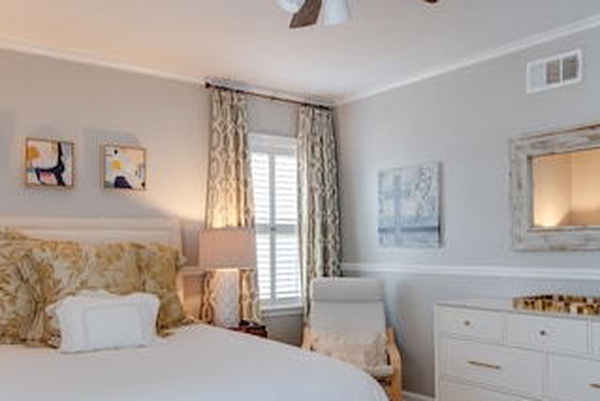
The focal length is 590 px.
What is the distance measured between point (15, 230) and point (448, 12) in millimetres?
2893

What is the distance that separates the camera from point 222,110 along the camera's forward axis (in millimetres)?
4616

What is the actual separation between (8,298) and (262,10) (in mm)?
2053

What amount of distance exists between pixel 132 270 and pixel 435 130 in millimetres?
2442

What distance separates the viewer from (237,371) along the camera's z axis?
229 centimetres

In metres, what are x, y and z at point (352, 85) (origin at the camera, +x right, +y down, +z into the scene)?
(0.43, -0.93, 4.93)

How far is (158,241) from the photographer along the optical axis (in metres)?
4.18

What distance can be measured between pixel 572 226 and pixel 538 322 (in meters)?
0.72

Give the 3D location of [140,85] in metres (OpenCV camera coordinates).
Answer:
(-1.15, -0.82, 4.31)

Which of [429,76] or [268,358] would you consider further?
[429,76]

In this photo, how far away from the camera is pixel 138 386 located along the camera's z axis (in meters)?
2.06

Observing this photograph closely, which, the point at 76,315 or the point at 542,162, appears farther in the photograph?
the point at 542,162

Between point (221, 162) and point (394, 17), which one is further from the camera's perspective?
point (221, 162)

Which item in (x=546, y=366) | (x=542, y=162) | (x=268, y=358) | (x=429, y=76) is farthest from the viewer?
(x=429, y=76)

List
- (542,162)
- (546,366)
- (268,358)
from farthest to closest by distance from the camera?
(542,162) → (546,366) → (268,358)

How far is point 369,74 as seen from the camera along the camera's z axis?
15.1 feet

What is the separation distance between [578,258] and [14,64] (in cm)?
370

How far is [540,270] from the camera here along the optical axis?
379 cm

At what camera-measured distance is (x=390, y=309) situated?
477 cm

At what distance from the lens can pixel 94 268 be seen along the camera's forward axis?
10.9ft

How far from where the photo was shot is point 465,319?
11.8ft

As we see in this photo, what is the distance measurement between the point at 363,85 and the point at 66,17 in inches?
94.0

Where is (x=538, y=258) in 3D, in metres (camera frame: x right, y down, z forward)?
(1.52, 0.38, 3.79)
